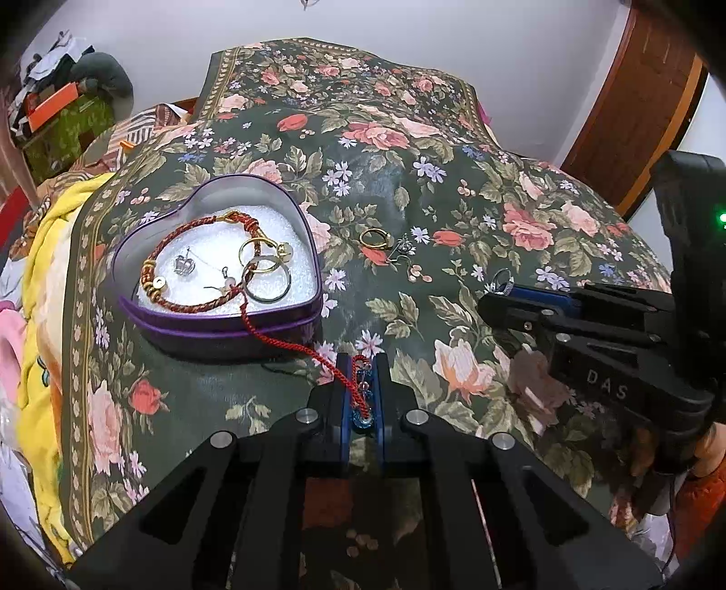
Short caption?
Black grippers work among jewellery on a flower-patterned cover.
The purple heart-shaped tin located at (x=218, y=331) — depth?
95mm.
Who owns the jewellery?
Can't tell from the photo.
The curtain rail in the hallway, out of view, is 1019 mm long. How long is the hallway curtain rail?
The hallway curtain rail is 1019 mm long.
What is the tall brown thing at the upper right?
It looks like a wooden door.
